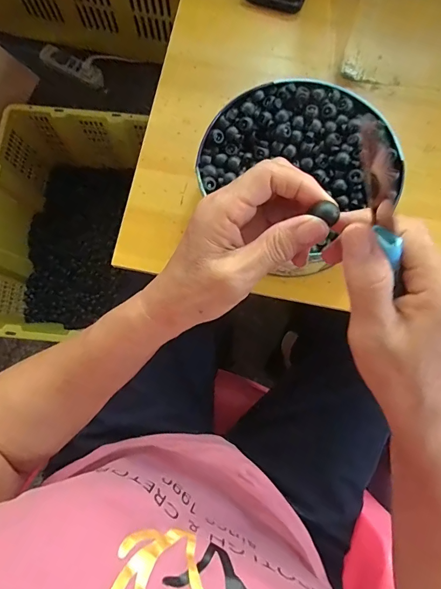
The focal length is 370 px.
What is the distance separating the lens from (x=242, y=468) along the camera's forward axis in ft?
1.40

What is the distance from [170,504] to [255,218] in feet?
0.67

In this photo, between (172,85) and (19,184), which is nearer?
(172,85)

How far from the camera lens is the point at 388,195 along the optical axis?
1.109 ft

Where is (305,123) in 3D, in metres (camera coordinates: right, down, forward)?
(0.084, -0.170, 0.352)

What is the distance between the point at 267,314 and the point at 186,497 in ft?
2.07

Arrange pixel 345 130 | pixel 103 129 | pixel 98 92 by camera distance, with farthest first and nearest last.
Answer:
1. pixel 98 92
2. pixel 103 129
3. pixel 345 130

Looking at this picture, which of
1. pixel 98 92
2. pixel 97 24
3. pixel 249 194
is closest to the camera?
pixel 249 194

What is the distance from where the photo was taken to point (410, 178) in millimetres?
423

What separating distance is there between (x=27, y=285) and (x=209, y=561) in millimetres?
793

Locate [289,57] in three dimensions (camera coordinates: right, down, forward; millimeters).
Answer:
(87, -302, 443)

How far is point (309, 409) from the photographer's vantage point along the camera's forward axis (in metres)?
0.48

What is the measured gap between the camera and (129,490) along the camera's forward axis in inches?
9.74

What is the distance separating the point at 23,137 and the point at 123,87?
1.209 feet

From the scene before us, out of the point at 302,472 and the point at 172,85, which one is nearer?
the point at 172,85

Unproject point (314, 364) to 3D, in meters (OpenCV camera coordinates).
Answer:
(0.123, 0.091, 0.491)

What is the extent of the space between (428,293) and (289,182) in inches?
3.79

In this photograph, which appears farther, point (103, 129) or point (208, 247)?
point (103, 129)

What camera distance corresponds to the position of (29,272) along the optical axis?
854 mm

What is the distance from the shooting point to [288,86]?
1.140 ft

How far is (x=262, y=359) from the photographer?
88.2cm

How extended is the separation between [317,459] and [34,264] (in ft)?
2.45

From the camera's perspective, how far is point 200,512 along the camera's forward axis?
0.28 meters
